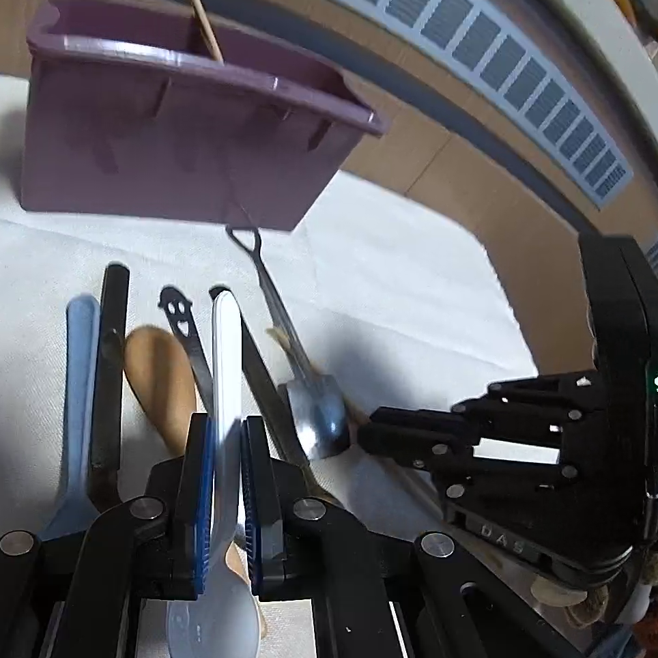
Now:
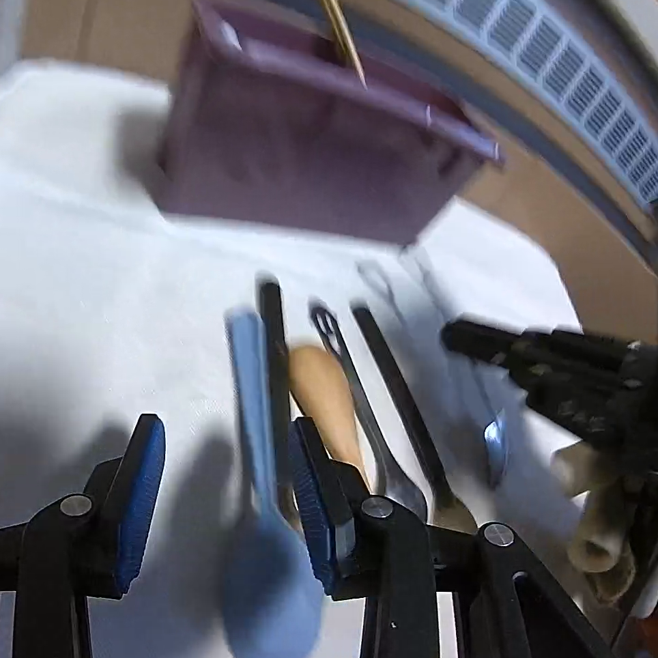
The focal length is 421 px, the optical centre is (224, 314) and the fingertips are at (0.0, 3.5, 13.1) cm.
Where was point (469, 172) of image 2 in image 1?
[347, 143]
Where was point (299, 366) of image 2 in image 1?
[134, 351]
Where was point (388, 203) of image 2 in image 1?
[251, 182]
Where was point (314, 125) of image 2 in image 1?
[149, 110]
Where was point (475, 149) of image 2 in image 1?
[339, 116]
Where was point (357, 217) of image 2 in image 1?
[223, 199]
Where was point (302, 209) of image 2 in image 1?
[160, 195]
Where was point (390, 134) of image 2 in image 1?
[236, 110]
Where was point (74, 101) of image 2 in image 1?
out of view
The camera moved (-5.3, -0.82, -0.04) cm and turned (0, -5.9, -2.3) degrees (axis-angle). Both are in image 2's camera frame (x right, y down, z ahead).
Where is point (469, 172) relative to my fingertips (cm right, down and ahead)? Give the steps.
In image 1: (347, 143)
Lens distortion: too large to triangulate
Depth ≈ 20.9 cm
Right of the camera ≈ 14.6 cm
Down from the camera ≈ -8.5 cm
From the fingertips = (right, down, depth) - fingertips = (14.6, -8.5, 20.9) - (0.0, 3.5, 13.1) = (14.6, -12.0, 7.8) cm
Between the fingers? no
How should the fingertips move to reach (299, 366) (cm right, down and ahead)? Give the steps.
In image 1: (134, 351)
Lens distortion: small
Corrected for the turn = (134, 351) rotated by (0, 5.9, 2.3) degrees = (177, 348)
Shift in x = 177 - 299 = -122 px
Pixels from centre = 177 - 224 = -47 px
Depth = (focal length * move right - pixels from centre * move ahead) / shift = (421 * (-5.3) - (-47) * (-0.04)) / (-122) = (-2231.3 - 1.88) / (-122) = -2233.18 / (-122) = 18.3 cm
Right of the camera = (x - centre x) * depth / focal length = (299 - 224) * 18.3 / 421 = 3.3 cm
Down from the camera = (y - centre y) * depth / focal length = (366 - 314) * 18.3 / 421 = 2.3 cm
From the fingertips = (right, down, depth) - fingertips = (3.3, 2.3, 18.3) - (0.0, 3.5, 13.1) = (3.3, -1.2, 5.2) cm
Between the fingers? no
